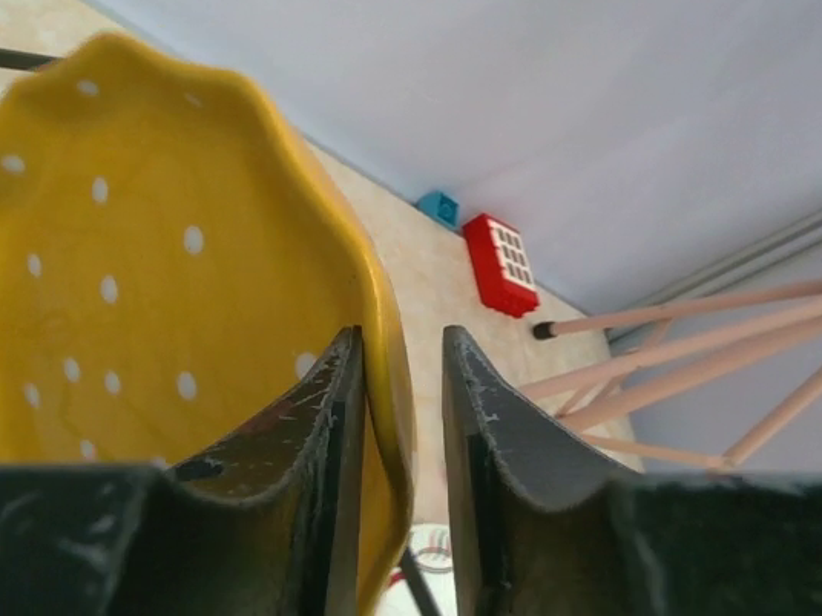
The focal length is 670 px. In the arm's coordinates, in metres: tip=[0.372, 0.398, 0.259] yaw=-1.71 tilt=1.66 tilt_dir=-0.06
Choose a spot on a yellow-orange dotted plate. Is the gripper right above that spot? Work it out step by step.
Yellow-orange dotted plate: at (158, 262)
Spot straight below the gripper: (5, 607)
Offset right in the picture ≈ -0.040 m, ignoring height (the point only appears right of the landing spot because of the viewpoint)
Offset up in the picture ≈ 0.042 m
Picture right, in the arm's axes = (cos(yaw), sin(yaw)) = (cos(-1.71), sin(-1.71)) = (-0.139, -0.990)
Picture up, in the arm's axes = (-sin(yaw), cos(yaw)) = (0.990, -0.139)
Move = offset right × picture right + offset up × picture up = -0.040 × (-0.139, -0.990) + 0.042 × (0.990, -0.139) = (0.047, 0.034) m
Target = tip + move = (0.372, 0.398) + (0.047, 0.034) = (0.419, 0.432) m
Distance to move = √(0.047² + 0.034²) = 0.058 m
Lined up (within 0.02 m)? 0.058 ≥ 0.02, so no
